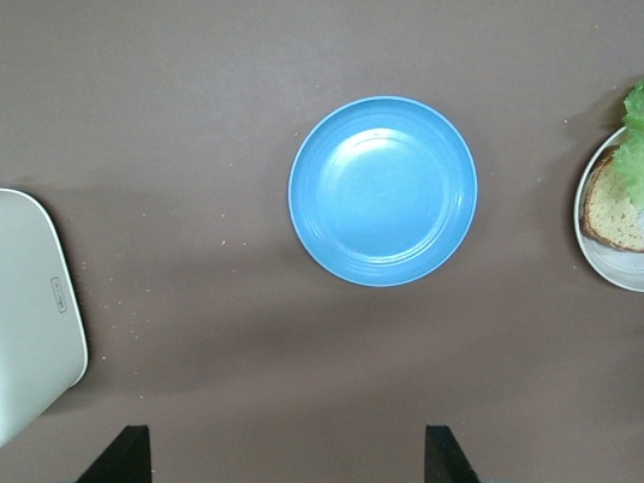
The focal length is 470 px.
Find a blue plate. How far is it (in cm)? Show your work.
Location: (382, 186)
Opposite edges: (288, 191), (476, 191)
Size in pixels = 476 - 288 = 188 px
Actual size ≈ 19.8 cm
Depth = focal length × actual size / size in pixels = 470 × 19.8 / 188 = 49.5 cm
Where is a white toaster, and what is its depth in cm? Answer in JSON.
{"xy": [9, 350], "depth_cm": 39.4}
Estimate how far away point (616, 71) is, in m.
0.49
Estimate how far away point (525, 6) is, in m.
0.47
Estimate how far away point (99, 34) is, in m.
0.47
